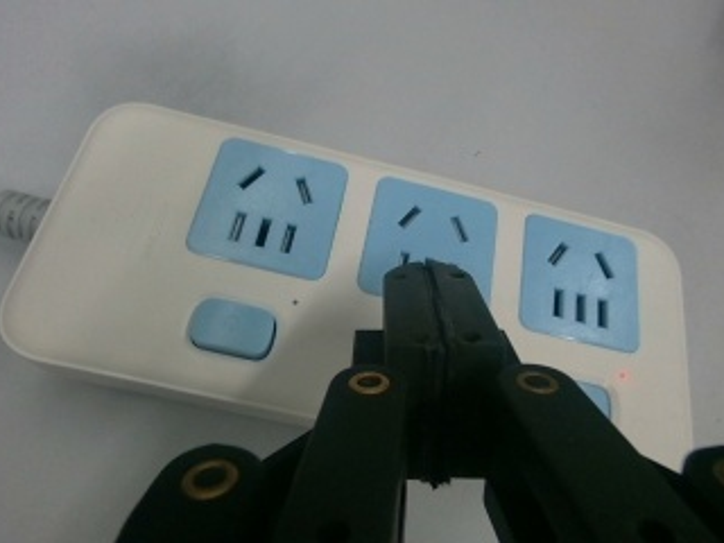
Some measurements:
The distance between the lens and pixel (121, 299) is 11.4 centimeters.
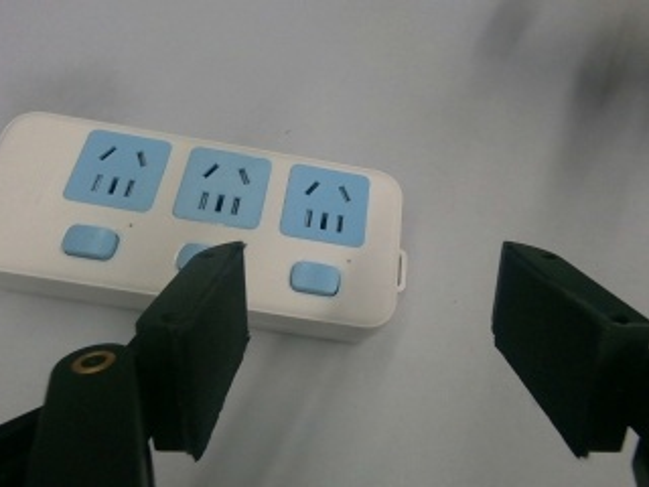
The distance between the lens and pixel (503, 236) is 22.0 centimeters.
